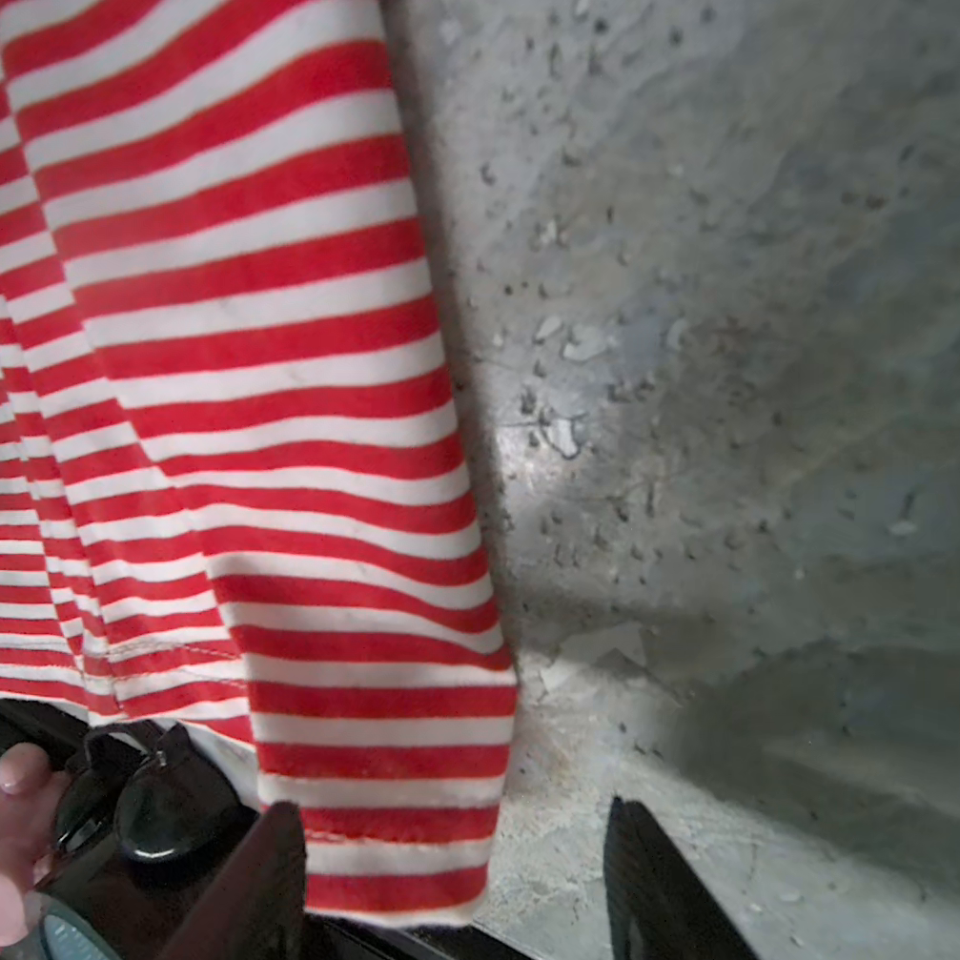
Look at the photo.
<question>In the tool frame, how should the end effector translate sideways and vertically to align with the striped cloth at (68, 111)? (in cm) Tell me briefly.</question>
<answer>Go 5.6 centimetres left and 8.9 centimetres up.</answer>
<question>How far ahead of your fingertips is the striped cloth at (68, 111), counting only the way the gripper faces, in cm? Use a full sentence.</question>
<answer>Depth-wise, along the approach, the striped cloth at (68, 111) lies in front of the fingers by 4.9 centimetres.</answer>
